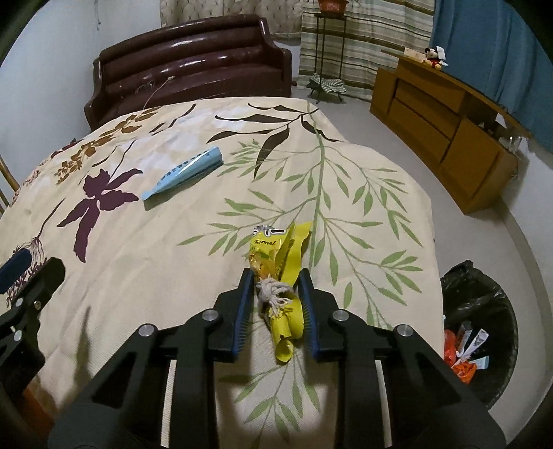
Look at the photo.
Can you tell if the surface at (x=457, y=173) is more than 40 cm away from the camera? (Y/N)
Y
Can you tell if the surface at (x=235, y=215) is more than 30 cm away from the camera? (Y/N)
N
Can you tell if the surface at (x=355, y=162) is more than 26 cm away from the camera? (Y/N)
N
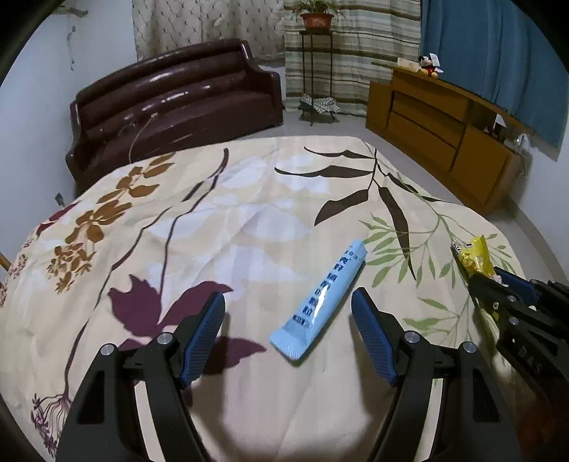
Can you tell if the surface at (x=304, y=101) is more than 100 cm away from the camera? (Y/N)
Y
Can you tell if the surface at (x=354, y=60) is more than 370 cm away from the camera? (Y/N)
N
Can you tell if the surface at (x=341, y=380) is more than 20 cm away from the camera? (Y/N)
N
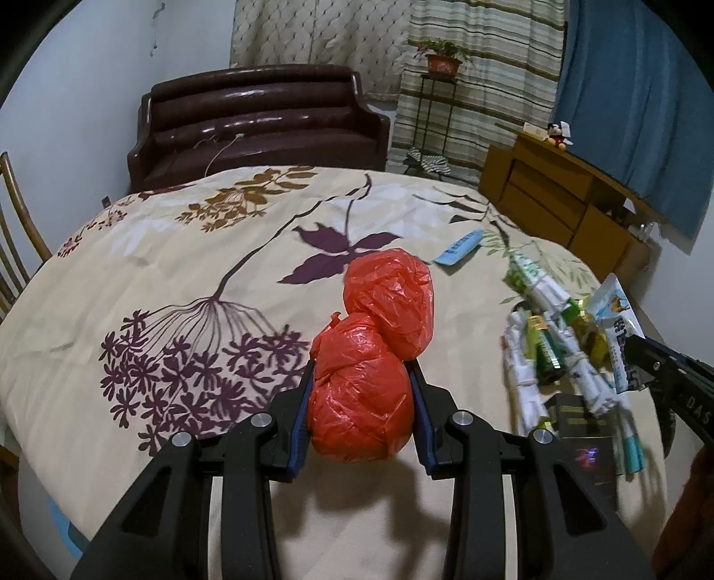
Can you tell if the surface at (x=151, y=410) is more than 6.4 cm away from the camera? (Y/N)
Y
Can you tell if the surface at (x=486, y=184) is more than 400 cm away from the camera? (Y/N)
N
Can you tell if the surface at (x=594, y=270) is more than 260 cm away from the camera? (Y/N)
N
